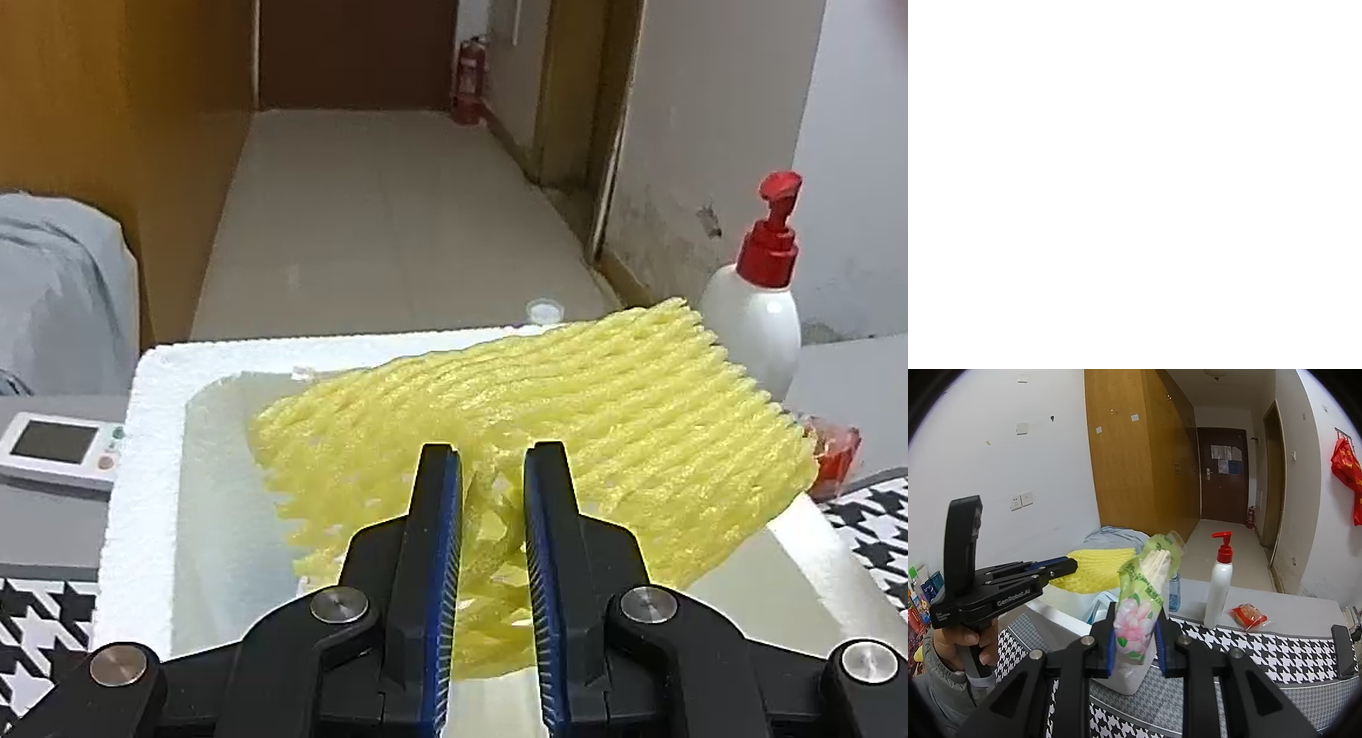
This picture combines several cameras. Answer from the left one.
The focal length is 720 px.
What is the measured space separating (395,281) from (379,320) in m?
0.21

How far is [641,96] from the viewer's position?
1.91m

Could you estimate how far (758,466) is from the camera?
0.14 metres

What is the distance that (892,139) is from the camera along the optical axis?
1283 mm

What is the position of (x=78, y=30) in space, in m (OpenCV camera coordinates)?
(-0.654, -0.551, 1.011)

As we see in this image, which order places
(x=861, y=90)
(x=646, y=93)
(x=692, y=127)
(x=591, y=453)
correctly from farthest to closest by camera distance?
(x=646, y=93)
(x=692, y=127)
(x=861, y=90)
(x=591, y=453)

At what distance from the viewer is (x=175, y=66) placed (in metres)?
1.47

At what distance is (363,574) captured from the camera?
9.3 cm

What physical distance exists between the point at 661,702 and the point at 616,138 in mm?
2193

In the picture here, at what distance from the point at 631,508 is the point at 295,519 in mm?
63

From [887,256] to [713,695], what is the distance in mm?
1737

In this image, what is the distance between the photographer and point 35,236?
3.478ft

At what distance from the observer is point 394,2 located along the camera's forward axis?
3338mm

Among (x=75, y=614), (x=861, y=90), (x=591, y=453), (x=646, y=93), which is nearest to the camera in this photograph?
(x=591, y=453)

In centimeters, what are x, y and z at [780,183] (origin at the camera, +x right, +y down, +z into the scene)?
(14.5, -8.0, 28.9)

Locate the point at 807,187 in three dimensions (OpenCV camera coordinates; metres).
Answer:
(0.724, -0.358, 1.321)

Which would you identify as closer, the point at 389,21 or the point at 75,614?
the point at 75,614

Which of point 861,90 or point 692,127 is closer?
point 861,90

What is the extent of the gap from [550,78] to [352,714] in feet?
9.37

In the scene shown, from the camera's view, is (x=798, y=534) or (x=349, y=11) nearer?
(x=798, y=534)

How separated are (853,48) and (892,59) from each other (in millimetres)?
114

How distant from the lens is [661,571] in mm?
132

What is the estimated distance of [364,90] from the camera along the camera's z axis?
3.58 metres
